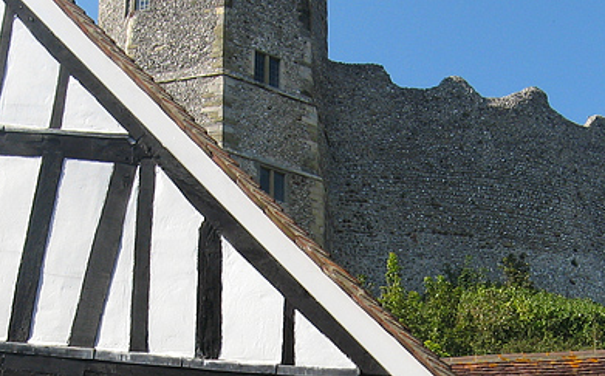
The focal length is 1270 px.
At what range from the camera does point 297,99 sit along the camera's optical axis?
33446 mm

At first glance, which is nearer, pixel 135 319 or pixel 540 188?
pixel 135 319

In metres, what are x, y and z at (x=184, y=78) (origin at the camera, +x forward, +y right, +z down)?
(32.38, -2.99, -2.78)

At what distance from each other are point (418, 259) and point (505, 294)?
5985 millimetres

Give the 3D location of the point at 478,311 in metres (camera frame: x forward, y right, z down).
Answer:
(27.19, 3.76, 2.64)

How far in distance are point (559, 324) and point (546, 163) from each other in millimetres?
11772

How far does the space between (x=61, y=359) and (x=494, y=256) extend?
31.1m

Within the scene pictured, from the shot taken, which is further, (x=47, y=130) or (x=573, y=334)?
(x=573, y=334)

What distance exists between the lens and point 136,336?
725cm

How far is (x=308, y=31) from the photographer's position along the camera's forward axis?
113 feet

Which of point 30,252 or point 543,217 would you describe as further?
point 543,217

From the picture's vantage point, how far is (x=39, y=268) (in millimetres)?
7349

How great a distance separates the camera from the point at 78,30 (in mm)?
8031

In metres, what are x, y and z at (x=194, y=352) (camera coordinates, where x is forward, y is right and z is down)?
(7.24, -0.62, 0.94)

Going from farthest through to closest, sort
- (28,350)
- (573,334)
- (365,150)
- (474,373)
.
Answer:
(365,150)
(573,334)
(474,373)
(28,350)

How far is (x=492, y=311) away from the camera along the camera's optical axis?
27363 mm

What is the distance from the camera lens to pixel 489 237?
37642mm

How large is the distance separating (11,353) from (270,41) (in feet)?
87.8

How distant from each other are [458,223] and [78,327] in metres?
30.7

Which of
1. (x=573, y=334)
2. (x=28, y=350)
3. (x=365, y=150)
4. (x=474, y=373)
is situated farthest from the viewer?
(x=365, y=150)

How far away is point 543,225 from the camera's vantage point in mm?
38866

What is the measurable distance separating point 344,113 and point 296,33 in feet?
12.1

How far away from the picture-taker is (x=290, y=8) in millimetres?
34126
